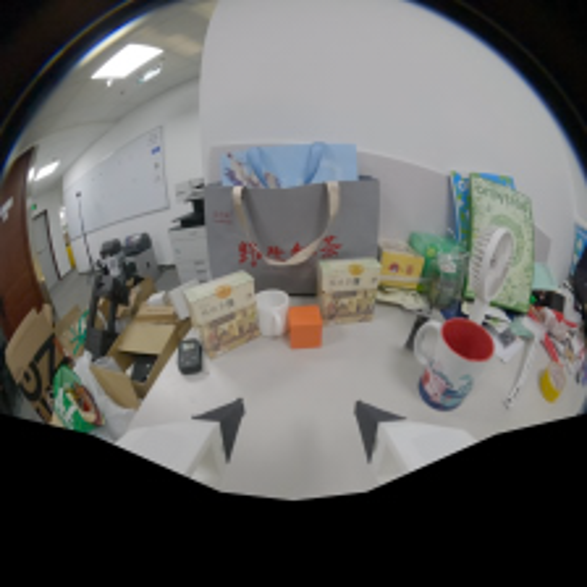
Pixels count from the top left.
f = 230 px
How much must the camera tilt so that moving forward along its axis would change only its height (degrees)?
61
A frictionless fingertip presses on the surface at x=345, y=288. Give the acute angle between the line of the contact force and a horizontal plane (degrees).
5
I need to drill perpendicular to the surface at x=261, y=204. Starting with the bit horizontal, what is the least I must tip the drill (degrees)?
11
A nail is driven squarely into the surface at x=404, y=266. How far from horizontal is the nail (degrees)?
1
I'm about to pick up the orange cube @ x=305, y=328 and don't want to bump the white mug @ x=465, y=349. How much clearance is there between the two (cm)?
13.7
